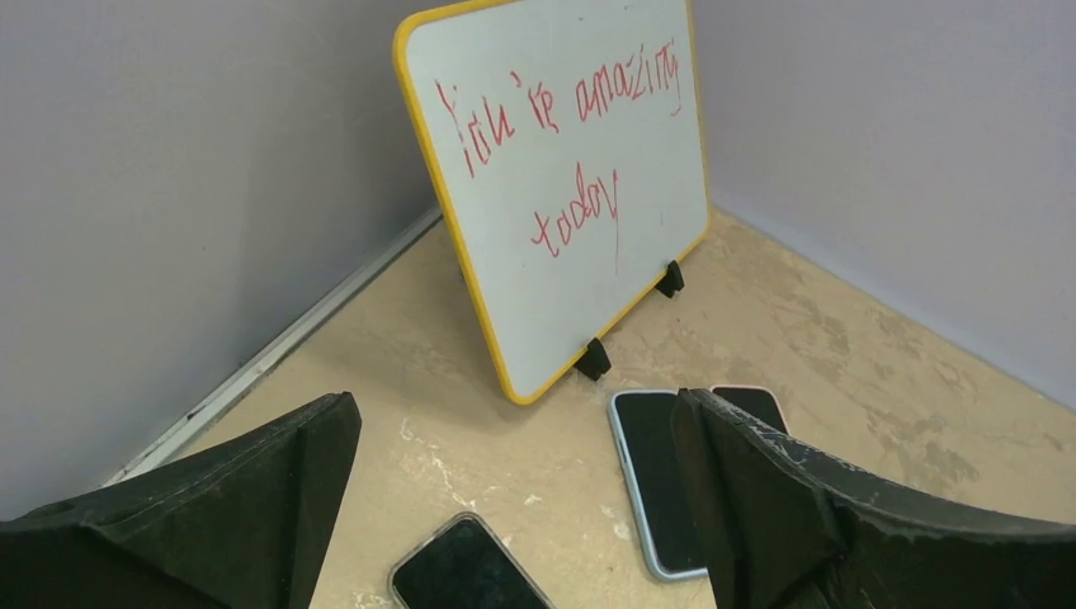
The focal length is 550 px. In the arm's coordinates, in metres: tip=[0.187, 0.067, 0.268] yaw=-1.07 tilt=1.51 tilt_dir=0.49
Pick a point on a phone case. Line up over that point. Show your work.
Phone case: at (670, 576)
Going straight down, the gripper lands at: (422, 598)
Error right in the image ≈ 0.172 m
Error up in the image ≈ 0.022 m
Image right, in the arm's axes = (cos(yaw), sin(yaw)) = (cos(-1.07), sin(-1.07)) = (0.480, -0.877)
Image up, in the arm's axes = (-sin(yaw), cos(yaw)) = (0.877, 0.480)
Move = error right * image right + error up * image up = 0.172 * (0.480, -0.877) + 0.022 * (0.877, 0.480) = (0.102, -0.140) m
Goal = tip + move = (0.187, 0.067) + (0.102, -0.140) = (0.289, -0.073) m
Distance to move = sqrt(0.102^2 + (-0.140)^2) = 0.173 m
Lined up to begin with (within 0.02 m)? 0.173 >= 0.02, so no
